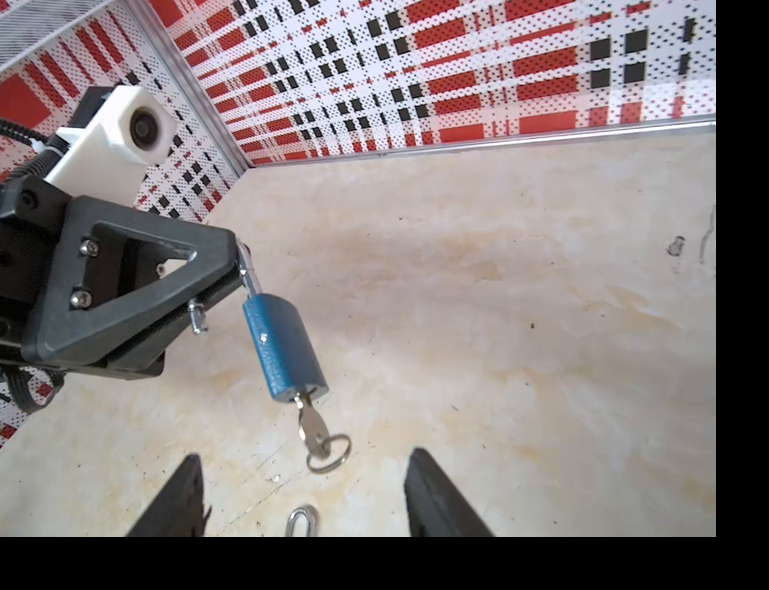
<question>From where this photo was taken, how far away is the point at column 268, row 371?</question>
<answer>approx. 0.120m</answer>
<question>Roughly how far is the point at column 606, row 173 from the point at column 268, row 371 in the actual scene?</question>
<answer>approx. 0.440m</answer>
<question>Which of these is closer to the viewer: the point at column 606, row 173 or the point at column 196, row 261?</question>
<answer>the point at column 196, row 261</answer>
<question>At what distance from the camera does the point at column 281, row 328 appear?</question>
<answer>approx. 0.125m</answer>
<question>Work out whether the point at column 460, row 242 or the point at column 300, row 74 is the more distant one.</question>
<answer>the point at column 300, row 74</answer>
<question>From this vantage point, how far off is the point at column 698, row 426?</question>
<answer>approx. 0.267m</answer>
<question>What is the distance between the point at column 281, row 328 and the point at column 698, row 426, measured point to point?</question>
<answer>approx. 0.283m</answer>
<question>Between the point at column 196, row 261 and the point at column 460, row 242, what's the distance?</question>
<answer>approx. 0.354m</answer>
